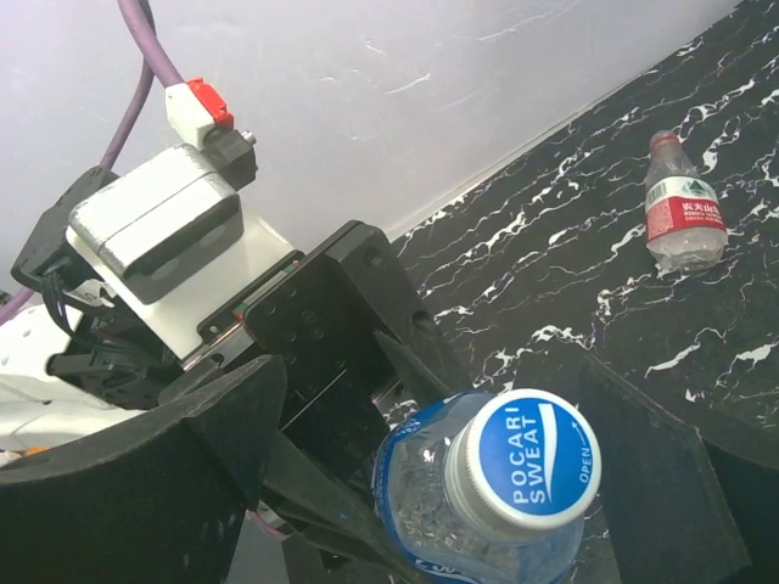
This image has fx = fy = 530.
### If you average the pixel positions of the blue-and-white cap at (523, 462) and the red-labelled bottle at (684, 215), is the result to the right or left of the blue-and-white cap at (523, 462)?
right

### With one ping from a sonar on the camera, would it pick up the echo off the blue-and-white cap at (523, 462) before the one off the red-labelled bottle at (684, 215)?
yes

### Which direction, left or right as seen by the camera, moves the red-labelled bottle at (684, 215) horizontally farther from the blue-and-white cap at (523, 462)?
right

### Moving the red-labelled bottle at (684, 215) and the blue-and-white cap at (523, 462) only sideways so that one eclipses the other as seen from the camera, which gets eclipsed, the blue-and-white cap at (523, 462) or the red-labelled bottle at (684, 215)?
the red-labelled bottle

